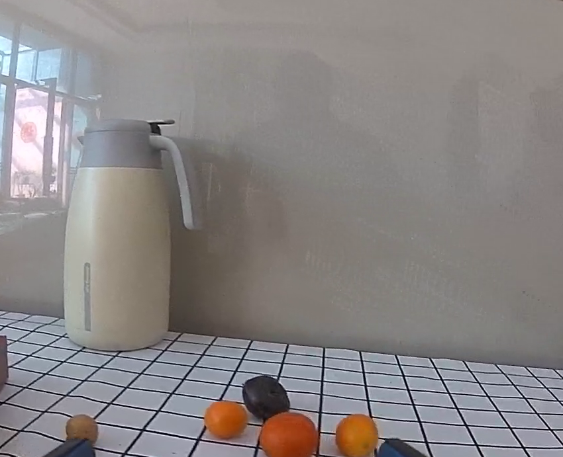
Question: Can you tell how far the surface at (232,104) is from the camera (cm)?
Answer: 65.7

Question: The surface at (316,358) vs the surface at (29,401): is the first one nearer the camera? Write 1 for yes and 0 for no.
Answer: 0

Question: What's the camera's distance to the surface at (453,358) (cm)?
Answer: 63.6

